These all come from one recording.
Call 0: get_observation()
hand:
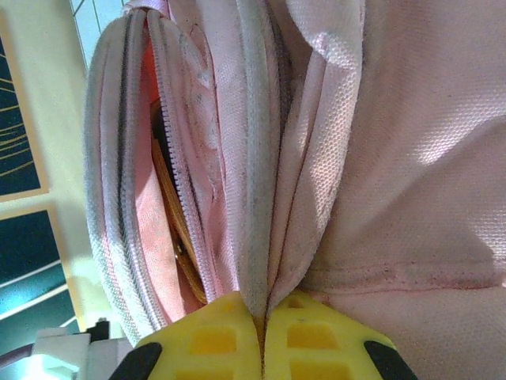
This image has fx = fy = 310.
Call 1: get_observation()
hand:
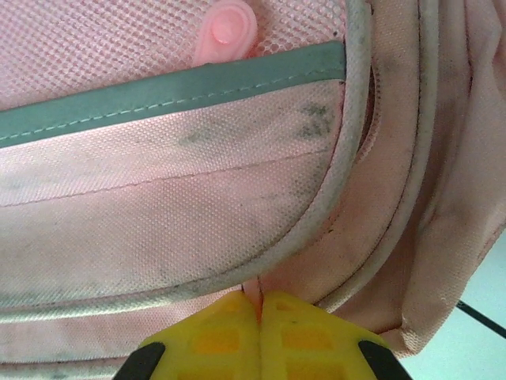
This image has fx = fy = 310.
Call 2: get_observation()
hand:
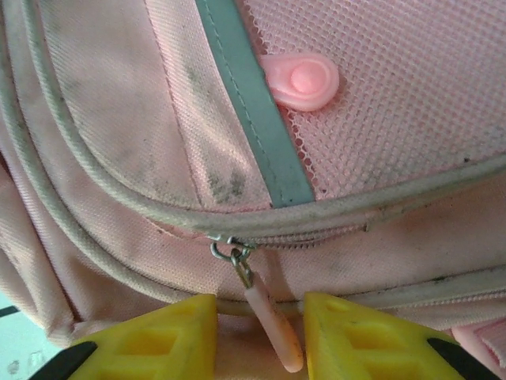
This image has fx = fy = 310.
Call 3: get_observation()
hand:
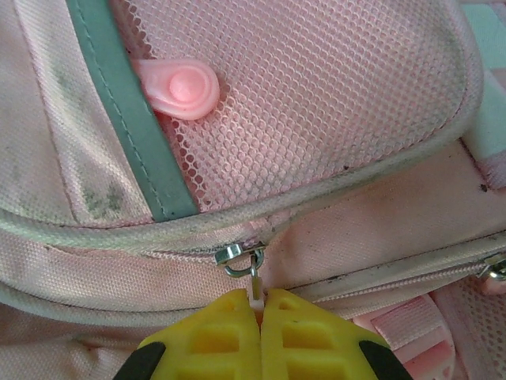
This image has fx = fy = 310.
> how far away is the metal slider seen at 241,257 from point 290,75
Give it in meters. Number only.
0.049
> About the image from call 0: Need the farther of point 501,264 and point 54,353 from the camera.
point 54,353
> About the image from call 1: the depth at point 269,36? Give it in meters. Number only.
0.073
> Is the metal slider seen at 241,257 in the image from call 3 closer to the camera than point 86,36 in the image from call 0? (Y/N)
Y
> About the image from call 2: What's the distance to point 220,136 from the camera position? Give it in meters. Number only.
0.096
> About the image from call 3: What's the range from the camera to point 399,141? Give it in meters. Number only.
0.080
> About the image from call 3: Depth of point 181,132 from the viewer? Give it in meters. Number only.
0.078
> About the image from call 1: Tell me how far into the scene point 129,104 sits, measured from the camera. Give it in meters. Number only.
0.077
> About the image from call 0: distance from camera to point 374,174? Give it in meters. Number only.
0.078
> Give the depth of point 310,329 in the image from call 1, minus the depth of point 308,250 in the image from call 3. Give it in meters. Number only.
-0.028
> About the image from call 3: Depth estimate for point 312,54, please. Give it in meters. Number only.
0.082
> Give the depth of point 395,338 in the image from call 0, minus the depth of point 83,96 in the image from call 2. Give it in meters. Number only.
-0.022
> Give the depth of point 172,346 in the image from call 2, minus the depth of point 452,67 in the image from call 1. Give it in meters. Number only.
-0.023
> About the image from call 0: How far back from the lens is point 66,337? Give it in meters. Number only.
0.186
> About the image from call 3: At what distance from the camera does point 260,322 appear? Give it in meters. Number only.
0.073
